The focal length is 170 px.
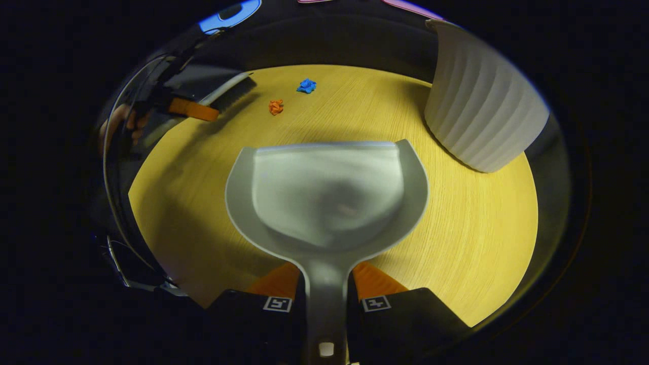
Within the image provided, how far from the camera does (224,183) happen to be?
210mm

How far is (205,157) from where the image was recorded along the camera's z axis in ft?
0.797

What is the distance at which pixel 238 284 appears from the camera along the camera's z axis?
0.144m

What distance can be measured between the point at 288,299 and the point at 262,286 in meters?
0.026

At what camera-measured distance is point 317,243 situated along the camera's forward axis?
0.144 metres

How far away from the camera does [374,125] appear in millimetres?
230

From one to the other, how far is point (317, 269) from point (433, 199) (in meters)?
0.156

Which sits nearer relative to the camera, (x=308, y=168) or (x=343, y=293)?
(x=343, y=293)

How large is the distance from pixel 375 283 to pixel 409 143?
0.509 feet

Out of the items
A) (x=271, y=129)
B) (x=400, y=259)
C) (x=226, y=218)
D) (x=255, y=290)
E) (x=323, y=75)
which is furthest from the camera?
(x=323, y=75)

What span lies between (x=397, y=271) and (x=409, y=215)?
7.1cm

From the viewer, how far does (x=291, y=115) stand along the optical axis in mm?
261

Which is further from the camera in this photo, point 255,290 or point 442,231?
point 442,231

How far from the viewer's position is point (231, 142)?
0.815ft

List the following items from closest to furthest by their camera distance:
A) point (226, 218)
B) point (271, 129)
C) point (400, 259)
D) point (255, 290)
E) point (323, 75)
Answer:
point (255, 290) < point (400, 259) < point (226, 218) < point (271, 129) < point (323, 75)

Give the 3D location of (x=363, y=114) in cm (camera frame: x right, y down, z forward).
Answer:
(6.4, -13.7, 24.4)

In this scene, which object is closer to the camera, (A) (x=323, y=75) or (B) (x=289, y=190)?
(B) (x=289, y=190)

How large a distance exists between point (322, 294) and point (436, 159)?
228 mm

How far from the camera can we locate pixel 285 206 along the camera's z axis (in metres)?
0.162

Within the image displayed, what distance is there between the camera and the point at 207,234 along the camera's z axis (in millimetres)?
176

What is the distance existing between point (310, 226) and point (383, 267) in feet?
0.292

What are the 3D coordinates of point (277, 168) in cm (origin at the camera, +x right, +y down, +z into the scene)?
(-5.5, -2.4, 17.7)

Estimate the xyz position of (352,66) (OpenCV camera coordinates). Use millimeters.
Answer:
(83, -413, 358)
